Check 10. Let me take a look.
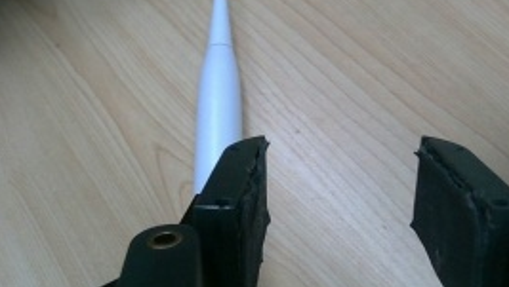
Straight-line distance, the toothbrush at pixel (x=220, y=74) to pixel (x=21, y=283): 14.9 centimeters.
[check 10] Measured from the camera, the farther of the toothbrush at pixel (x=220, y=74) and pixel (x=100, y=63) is pixel (x=100, y=63).
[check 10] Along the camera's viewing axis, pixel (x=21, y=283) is 22.7 centimeters out.
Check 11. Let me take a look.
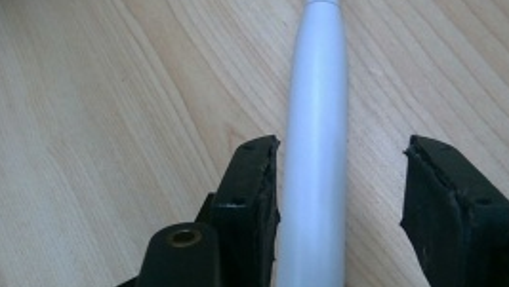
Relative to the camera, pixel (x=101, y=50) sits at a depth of 21.3 centimeters.
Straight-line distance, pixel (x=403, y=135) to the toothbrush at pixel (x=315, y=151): 4.1 centimeters.
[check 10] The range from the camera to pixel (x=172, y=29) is 27.9 centimeters.
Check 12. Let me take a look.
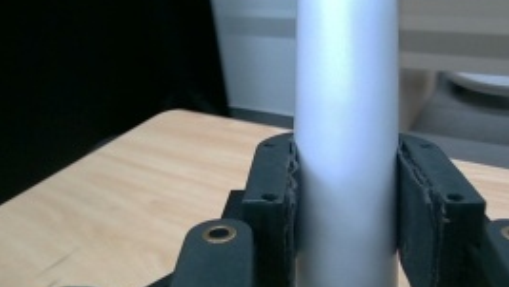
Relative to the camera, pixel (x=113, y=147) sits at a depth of 56.2 centimeters.
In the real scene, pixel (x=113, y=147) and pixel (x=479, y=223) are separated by 54.1 centimeters, point to point.
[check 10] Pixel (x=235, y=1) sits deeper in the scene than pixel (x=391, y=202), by 7.8 centimeters.
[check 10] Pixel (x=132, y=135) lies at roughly 25.1 centimeters from the camera.
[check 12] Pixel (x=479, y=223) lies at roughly 6.8 centimeters from the camera.
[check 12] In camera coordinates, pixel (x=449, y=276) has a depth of 7.1 centimeters.
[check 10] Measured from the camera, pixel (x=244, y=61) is 25.6 centimeters away.
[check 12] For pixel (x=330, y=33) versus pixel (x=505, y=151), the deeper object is pixel (x=505, y=151).
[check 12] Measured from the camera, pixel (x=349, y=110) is 8.9 centimeters away.
